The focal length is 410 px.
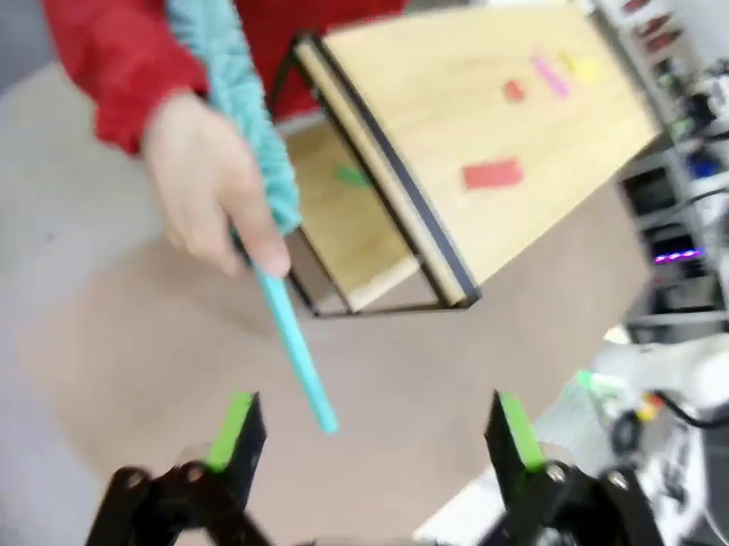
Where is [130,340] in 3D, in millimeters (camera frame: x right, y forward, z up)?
(-311, 473, -79)

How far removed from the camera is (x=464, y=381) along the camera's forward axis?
0.655 metres

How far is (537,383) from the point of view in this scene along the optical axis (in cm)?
71.8

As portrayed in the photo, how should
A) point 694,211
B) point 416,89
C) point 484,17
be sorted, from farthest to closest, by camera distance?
point 694,211 → point 484,17 → point 416,89

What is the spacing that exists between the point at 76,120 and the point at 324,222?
148.9 cm

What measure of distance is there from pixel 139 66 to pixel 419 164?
19.3cm

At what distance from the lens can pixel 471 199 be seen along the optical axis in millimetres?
273

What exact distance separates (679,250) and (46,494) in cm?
331.9

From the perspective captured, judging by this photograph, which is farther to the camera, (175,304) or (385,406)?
(385,406)

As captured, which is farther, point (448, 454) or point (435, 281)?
point (448, 454)

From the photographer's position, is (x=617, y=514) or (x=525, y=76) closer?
(x=617, y=514)

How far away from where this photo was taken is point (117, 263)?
0.476m

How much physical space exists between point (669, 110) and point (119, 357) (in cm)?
204.7

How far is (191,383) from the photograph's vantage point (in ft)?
1.637

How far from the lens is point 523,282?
72.6cm

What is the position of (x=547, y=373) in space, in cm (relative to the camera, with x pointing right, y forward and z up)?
(34.0, 72.9, -17.9)

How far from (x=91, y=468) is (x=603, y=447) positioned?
3.929 feet

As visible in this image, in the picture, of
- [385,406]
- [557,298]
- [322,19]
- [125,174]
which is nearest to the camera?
[322,19]

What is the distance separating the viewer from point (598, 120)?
35.2cm

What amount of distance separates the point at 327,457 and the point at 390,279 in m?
0.293

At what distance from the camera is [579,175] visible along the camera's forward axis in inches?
12.78

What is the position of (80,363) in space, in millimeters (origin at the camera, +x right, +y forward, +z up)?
(-379, 442, -109)

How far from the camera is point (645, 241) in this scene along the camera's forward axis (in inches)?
86.41
